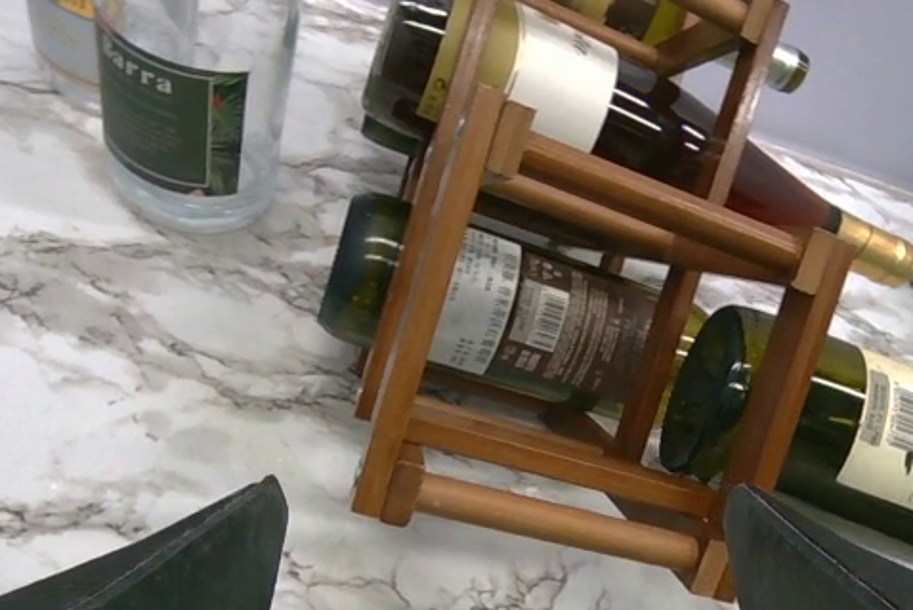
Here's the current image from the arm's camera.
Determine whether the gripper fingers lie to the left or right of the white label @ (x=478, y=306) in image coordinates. right
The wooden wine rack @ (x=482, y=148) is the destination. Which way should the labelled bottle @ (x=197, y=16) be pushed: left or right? right
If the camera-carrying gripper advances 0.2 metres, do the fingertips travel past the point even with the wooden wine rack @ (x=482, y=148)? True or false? true
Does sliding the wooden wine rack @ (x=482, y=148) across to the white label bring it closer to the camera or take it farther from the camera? farther
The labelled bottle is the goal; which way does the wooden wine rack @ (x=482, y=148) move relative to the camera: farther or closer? farther
